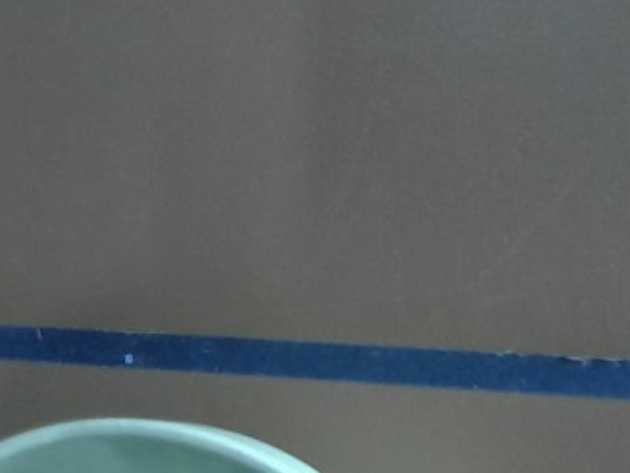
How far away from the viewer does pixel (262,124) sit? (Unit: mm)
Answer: 197mm.
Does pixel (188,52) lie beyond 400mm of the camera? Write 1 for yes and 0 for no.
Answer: 0
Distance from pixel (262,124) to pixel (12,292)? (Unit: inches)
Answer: 3.3in.
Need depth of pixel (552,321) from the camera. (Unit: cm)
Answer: 17.8cm.
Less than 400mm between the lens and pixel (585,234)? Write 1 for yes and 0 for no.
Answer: 1
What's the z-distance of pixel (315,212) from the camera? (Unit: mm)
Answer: 193mm.
